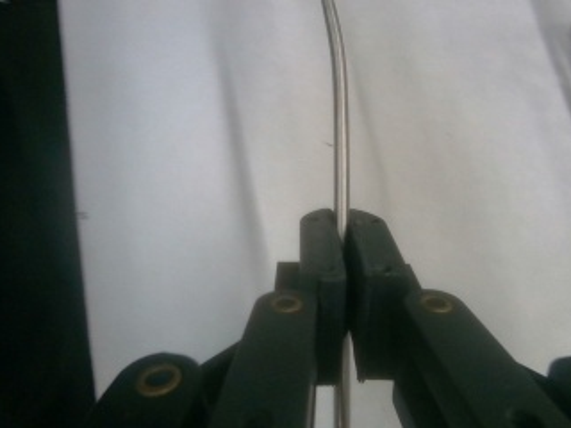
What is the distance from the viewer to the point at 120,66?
16.1 cm

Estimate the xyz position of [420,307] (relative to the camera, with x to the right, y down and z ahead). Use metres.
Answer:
(0.023, 0.016, 0.064)

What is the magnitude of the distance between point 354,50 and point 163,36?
8.6cm

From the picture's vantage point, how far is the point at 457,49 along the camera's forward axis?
0.193 m

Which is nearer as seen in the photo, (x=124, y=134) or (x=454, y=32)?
(x=124, y=134)

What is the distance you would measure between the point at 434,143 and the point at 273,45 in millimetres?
86

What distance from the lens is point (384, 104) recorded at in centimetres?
17.8

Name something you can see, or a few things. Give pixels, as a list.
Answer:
- metal fork [338, 134]

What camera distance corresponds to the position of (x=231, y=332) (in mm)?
144

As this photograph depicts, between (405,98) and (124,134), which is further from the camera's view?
(405,98)

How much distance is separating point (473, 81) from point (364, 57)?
5.8 cm

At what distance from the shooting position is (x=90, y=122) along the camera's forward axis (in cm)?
15.4

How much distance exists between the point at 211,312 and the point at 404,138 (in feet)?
0.370

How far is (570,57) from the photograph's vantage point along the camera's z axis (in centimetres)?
20.5

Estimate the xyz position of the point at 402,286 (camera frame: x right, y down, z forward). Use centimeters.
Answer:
(2.1, 1.3, 7.0)

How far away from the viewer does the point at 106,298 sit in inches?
5.51

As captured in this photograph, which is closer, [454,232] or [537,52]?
[454,232]

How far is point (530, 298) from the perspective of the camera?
16.7cm
